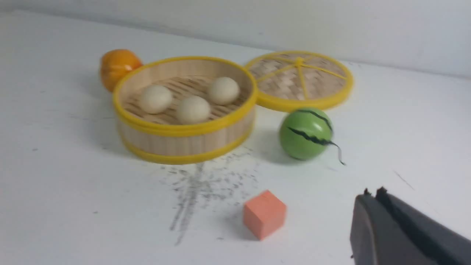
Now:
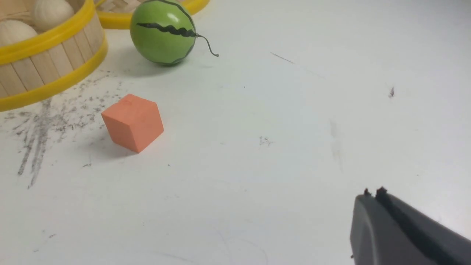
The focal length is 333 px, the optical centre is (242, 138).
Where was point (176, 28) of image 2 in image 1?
[318, 138]
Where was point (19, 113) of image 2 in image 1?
[179, 170]
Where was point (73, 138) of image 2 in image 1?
[213, 208]
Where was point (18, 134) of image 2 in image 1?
[176, 190]
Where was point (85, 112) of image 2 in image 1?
[227, 185]
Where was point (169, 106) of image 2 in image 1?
[293, 203]
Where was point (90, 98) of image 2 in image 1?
[232, 173]
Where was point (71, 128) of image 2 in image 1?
[214, 197]
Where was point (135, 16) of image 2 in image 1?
[287, 119]
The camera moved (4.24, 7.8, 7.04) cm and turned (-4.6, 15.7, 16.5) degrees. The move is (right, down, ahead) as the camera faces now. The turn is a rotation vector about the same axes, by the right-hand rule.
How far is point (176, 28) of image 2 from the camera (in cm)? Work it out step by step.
Same point in image 1: (318, 138)
Lens distortion: small
With the camera's turn undone = (318, 138) rotated by (4.6, -15.7, -16.5) degrees = (220, 103)
Disparity in y = 103 - 28 = 75 px
Pixels from centre = 103 - 138 = -35 px
Depth = (focal length · move down - pixels from centre · move ahead) / disparity = (333 · 7.8 - (-35) · 7.04) / 75 = (2597.4 - (-246.4)) / 75 = 2843.8 / 75 = 37.9 cm
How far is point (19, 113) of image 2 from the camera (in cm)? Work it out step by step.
Same point in image 1: (179, 170)
Lens distortion: small
With the camera's turn undone = (179, 170) rotated by (4.6, -15.7, -16.5) degrees = (88, 177)
Disparity in x = 88 - 19 = 69 px
Pixels from centre = 88 - 242 = -154 px
Depth = (focal length · move right - pixels from centre · move ahead) / disparity = (333 · 4.24 - (-154) · 7.04) / 69 = (1411.92 - (-1084.16)) / 69 = 2496.08 / 69 = 36.2 cm
